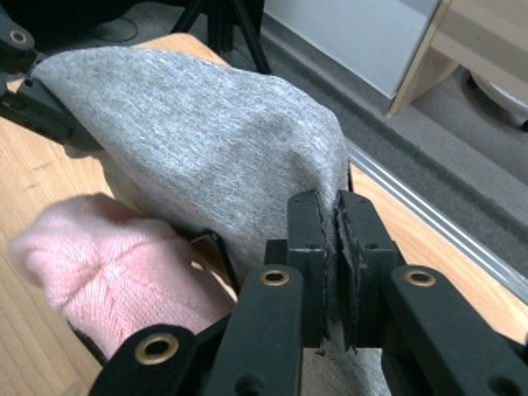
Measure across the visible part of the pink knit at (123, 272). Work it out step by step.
Actual span ≈ 5.4 cm
Edge pixels: (71, 322), (170, 228)
Span in the image = √((170 - 71)² + (322 - 228)²) = 137 px
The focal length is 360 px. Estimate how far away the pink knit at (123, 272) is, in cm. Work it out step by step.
Distance from the camera = focal length × actual span / span in the image = 360 × 5.4 / 137 = 14.2 cm
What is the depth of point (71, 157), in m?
0.16
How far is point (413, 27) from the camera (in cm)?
122.7
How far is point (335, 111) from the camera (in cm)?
144.0
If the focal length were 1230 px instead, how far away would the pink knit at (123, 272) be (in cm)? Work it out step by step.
Distance from the camera = focal length × actual span / span in the image = 1230 × 5.4 / 137 = 48.5 cm
